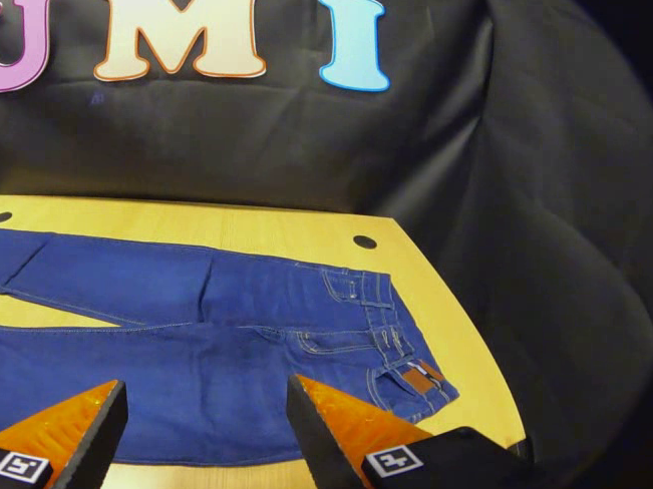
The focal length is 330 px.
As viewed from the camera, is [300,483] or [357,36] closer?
[300,483]

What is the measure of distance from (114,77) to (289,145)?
1.319 feet

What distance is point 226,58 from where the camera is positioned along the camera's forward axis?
517 millimetres

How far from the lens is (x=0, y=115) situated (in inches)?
14.56

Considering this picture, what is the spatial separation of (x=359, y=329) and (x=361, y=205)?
42.9 centimetres

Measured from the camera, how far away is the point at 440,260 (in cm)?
89.6

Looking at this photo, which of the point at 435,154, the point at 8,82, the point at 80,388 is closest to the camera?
the point at 80,388

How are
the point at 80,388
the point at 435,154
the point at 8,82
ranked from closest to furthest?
1. the point at 80,388
2. the point at 8,82
3. the point at 435,154

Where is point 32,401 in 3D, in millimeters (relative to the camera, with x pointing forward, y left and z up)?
(189, 281, -196)

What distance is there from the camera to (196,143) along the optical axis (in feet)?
1.952

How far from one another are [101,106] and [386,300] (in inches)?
26.88

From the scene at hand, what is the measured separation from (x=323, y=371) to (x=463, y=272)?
62.1 cm

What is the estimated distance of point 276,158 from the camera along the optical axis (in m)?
0.668

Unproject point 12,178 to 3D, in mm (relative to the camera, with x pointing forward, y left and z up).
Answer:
(463, 700, 187)

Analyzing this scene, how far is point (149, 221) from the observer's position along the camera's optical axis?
1.849 ft

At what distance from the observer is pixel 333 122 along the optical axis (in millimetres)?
660

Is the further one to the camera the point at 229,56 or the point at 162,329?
the point at 229,56

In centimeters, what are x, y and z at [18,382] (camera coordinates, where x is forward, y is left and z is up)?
(19.6, 31.2, -18.1)

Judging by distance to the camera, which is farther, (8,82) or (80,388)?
(8,82)

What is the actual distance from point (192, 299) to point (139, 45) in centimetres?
55.9

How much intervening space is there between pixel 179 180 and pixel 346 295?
0.440 metres

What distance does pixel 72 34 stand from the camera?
0.360 meters

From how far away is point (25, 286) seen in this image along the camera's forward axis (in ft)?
1.029
